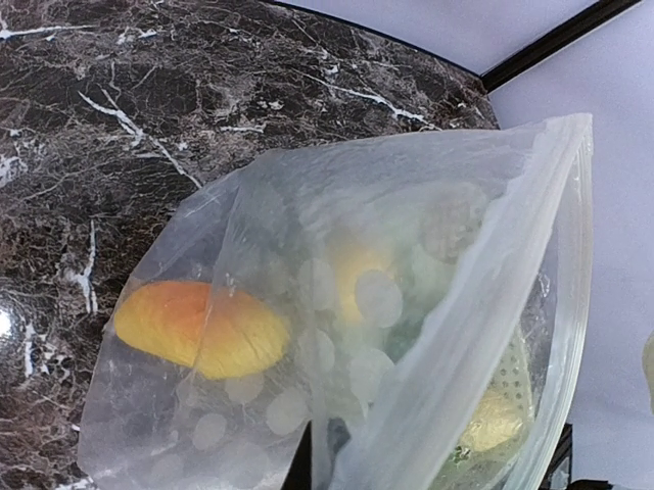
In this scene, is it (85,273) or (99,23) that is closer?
(85,273)

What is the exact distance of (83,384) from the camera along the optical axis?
0.20 metres

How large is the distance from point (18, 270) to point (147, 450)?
167mm

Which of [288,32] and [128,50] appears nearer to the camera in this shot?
[128,50]

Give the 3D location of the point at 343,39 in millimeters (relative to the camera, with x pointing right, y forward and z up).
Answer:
(34, 415, 278)

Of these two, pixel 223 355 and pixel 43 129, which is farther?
pixel 43 129

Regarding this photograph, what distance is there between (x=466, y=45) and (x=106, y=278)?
2.134 feet

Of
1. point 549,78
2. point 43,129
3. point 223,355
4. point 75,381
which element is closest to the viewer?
point 223,355

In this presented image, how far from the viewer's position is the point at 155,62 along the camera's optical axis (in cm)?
28.1

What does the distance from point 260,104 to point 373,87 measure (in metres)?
0.17

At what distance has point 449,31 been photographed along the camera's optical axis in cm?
49.1

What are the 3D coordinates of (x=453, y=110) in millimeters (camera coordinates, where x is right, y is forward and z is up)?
(212, 497, 213)

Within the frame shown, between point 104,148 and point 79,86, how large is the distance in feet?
0.24

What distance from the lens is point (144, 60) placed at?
27.6cm

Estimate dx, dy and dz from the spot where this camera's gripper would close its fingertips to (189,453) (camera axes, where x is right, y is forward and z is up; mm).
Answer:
(-68, 55, -51)

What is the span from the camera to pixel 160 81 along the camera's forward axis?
0.28 metres

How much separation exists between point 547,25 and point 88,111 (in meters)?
0.72

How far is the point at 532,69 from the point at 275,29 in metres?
0.53

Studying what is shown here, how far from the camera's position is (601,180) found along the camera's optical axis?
1.520ft

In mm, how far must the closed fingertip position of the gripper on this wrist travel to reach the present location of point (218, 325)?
75

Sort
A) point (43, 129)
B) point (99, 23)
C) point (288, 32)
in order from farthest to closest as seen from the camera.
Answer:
point (288, 32) → point (99, 23) → point (43, 129)

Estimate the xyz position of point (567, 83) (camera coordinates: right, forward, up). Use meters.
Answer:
(0.469, 0.494, 0.307)

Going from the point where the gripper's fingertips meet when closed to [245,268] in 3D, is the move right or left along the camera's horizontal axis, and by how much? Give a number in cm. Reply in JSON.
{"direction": "left", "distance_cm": 3.8}

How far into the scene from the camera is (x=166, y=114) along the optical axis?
277mm

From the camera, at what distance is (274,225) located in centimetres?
17.7

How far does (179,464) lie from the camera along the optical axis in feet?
0.47

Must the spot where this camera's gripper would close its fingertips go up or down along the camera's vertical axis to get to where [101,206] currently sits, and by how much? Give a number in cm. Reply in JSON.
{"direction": "up", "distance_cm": 8.5}
